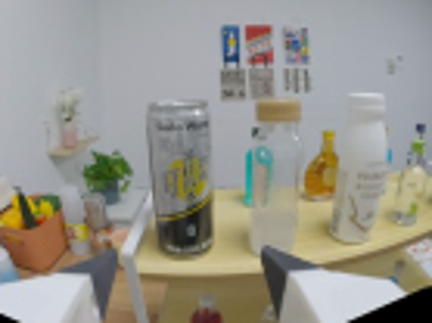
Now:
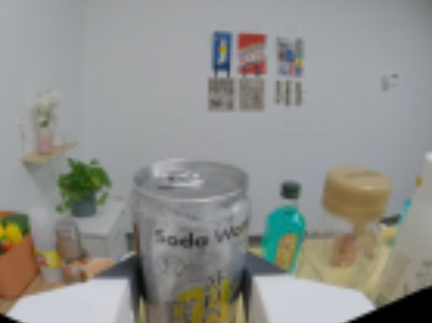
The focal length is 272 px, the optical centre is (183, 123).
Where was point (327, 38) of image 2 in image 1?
[331, 26]
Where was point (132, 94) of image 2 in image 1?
[148, 90]
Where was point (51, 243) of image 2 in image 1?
[80, 218]
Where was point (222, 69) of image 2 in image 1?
[231, 61]
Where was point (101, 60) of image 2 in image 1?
[117, 59]
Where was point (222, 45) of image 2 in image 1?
[230, 38]
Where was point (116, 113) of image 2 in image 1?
[134, 108]
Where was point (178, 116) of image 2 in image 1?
hidden
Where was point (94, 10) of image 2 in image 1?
[107, 13]
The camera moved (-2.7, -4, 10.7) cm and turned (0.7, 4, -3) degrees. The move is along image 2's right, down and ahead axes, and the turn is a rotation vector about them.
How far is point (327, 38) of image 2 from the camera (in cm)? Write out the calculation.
Same point in image 1: (331, 26)
Lens distortion: too large to triangulate
Estimated depth ≈ 182.4 cm
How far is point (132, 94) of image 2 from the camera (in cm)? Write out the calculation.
Same point in image 1: (148, 90)
Lens distortion: small
With the camera's turn undone = (148, 90) rotated by (-0.7, -4, 3) degrees = (130, 91)
Shift in y = 91 − 94 = -3 px, too small to triangulate
Estimated depth ≈ 192.4 cm
